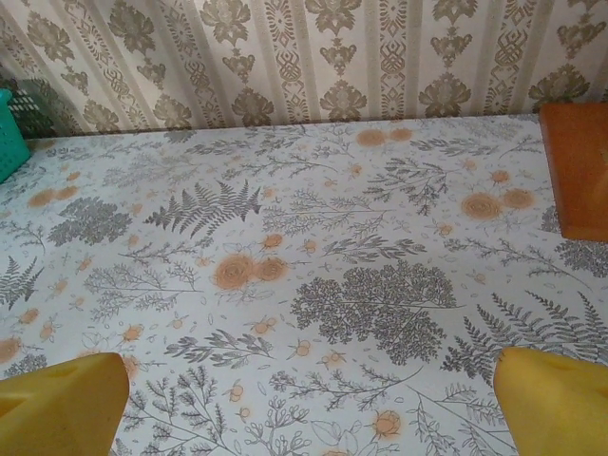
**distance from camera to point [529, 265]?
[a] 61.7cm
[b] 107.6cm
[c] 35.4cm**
[c]

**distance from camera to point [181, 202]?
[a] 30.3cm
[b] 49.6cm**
[b]

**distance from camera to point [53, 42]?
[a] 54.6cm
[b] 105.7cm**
[a]

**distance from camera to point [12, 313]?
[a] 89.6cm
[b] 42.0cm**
[b]

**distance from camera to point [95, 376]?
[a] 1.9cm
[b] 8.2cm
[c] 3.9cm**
[b]

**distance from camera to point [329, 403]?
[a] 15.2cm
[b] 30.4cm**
[b]

